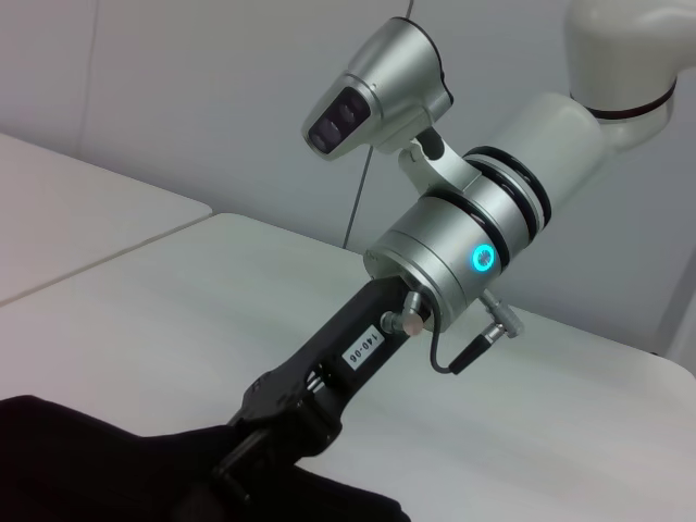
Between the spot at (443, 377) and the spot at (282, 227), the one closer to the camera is the spot at (443, 377).
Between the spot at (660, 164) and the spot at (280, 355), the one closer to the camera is the spot at (280, 355).
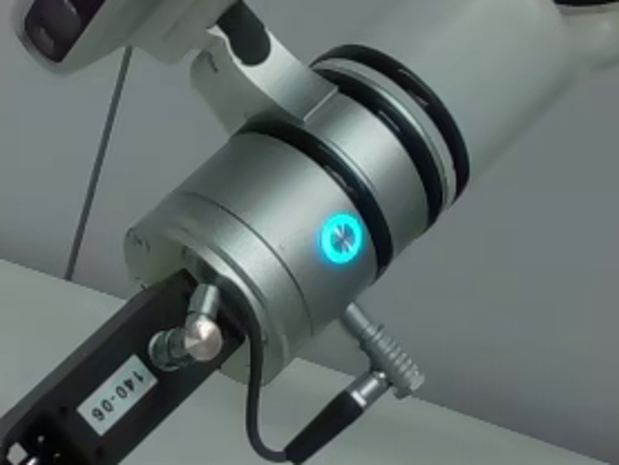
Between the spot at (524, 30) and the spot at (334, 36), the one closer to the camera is the spot at (524, 30).
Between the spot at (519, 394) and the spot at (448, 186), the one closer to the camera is the spot at (448, 186).
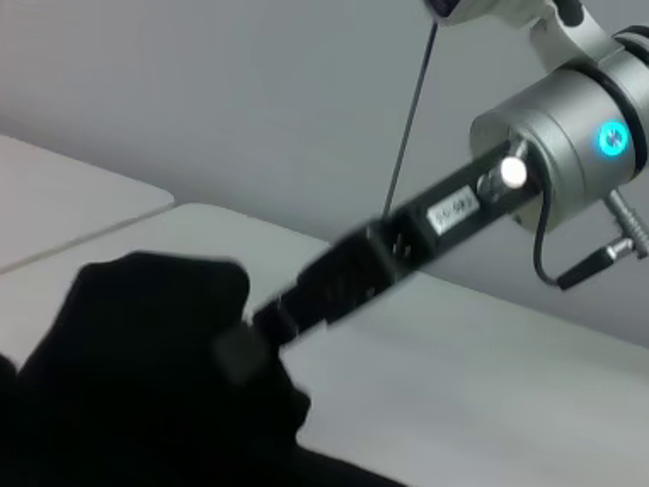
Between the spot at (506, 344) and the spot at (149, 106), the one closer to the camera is the spot at (506, 344).
